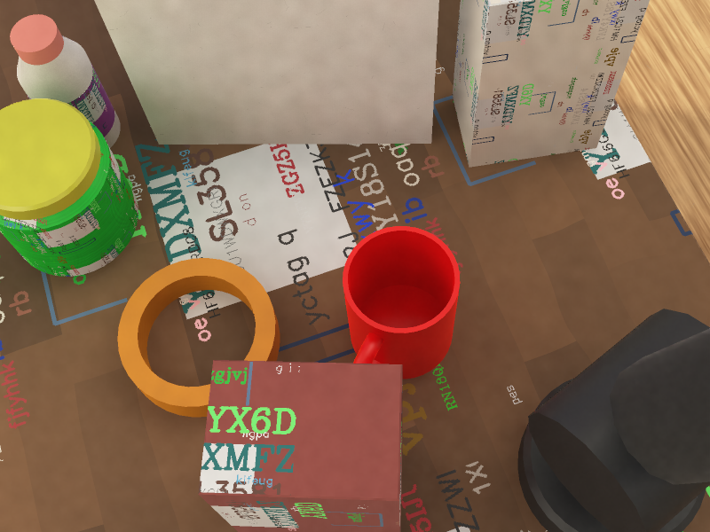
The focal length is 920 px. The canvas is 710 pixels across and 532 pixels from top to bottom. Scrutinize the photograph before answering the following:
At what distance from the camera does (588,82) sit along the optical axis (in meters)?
0.579

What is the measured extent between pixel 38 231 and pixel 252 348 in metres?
0.150

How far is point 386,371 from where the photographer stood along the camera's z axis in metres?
0.423

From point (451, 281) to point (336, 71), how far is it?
0.513 feet

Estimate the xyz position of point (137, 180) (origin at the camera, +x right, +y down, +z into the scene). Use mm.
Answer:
(-157, -62, 664)

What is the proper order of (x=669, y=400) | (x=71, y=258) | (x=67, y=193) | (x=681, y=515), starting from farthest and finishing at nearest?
1. (x=71, y=258)
2. (x=67, y=193)
3. (x=681, y=515)
4. (x=669, y=400)

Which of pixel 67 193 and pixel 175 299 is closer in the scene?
pixel 67 193

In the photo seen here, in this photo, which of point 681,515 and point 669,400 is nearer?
point 669,400

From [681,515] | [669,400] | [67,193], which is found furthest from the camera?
[67,193]

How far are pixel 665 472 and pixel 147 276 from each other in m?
0.371

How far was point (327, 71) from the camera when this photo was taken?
1.936 feet

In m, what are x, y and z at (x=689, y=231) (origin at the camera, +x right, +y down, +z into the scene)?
(0.228, -0.023, 0.626)

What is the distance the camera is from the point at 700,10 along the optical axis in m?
1.483

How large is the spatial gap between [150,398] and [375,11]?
0.275 m

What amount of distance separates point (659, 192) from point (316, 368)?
0.330 metres

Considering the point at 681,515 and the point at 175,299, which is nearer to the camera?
the point at 681,515

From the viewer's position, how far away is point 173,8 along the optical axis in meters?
0.539

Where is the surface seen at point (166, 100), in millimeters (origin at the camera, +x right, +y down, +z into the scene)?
(-128, -113, 624)

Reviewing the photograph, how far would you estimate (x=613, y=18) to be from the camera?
525 mm

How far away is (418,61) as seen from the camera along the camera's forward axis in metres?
0.578

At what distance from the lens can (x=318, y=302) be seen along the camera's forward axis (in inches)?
24.30

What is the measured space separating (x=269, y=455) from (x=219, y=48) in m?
0.277

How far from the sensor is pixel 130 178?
26.17 inches
